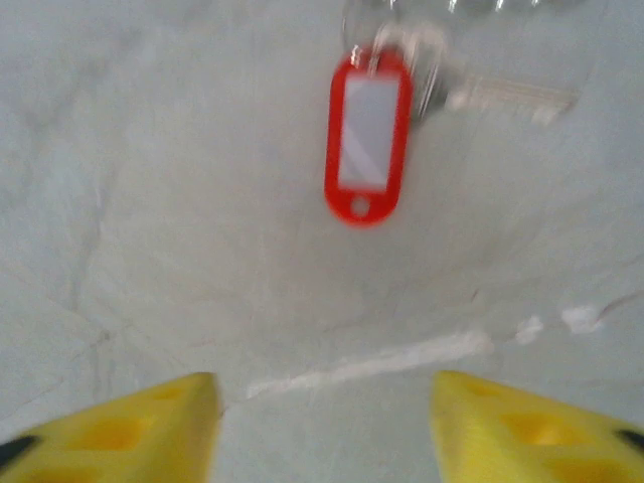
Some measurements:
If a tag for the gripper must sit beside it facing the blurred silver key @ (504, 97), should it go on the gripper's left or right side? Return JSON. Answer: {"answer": "right"}
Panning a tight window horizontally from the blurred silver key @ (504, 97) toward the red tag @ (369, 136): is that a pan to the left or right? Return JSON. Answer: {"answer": "left"}
